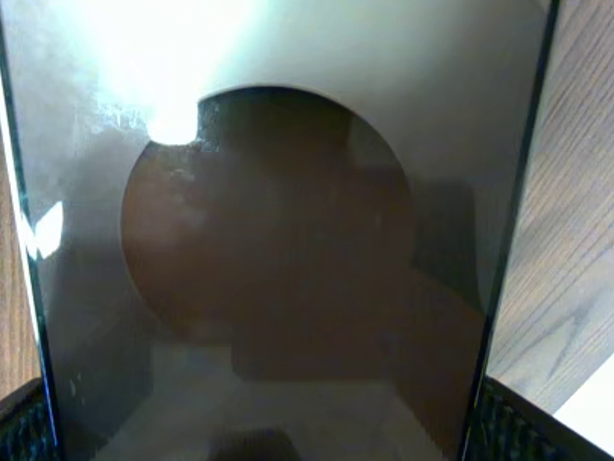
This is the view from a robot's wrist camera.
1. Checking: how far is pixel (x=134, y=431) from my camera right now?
0.086 meters
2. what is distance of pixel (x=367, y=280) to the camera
0.083 meters
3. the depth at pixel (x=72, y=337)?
0.081 meters
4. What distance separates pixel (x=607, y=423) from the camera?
0.457 meters
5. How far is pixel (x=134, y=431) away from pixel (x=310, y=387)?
0.033 meters
